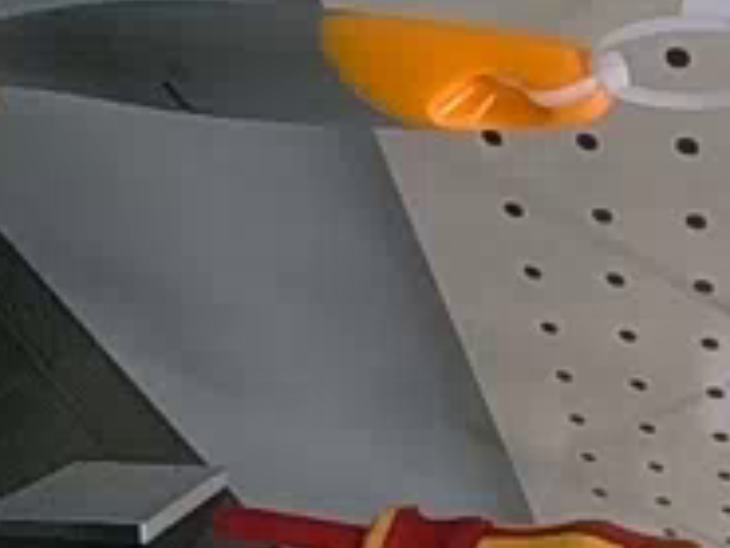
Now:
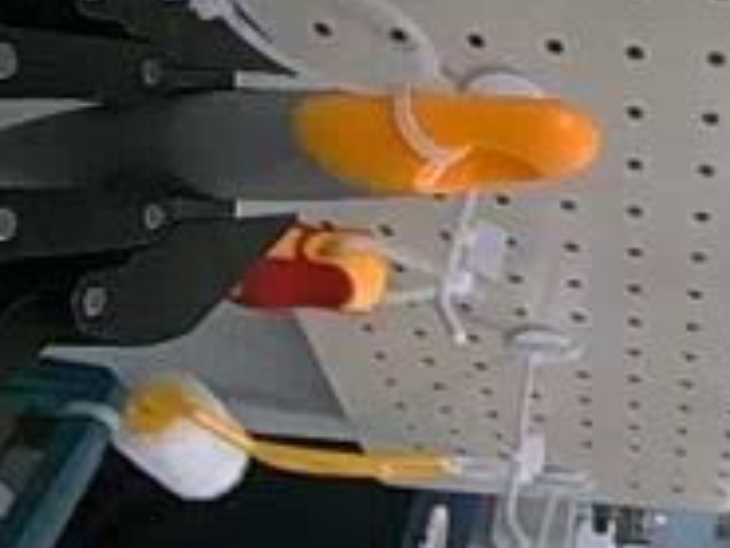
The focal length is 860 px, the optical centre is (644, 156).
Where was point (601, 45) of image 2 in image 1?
out of view
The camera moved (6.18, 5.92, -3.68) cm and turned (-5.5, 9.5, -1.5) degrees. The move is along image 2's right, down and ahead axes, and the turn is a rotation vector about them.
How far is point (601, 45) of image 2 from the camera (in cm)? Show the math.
Match in image 1: out of view, so can't triangulate
Depth ≈ 30.5 cm
